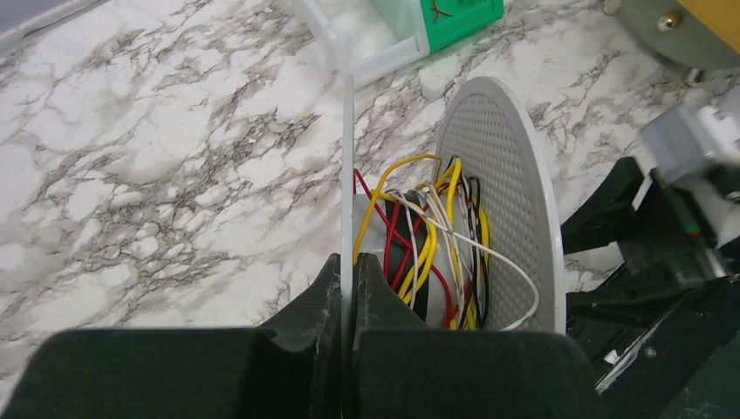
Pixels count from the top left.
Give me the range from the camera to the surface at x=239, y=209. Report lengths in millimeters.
447
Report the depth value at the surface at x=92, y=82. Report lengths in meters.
0.488
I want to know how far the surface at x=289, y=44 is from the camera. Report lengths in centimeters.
51.5
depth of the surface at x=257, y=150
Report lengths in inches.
18.4
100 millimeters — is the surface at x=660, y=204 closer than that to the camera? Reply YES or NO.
NO
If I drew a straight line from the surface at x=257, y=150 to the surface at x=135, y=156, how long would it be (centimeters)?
14.9
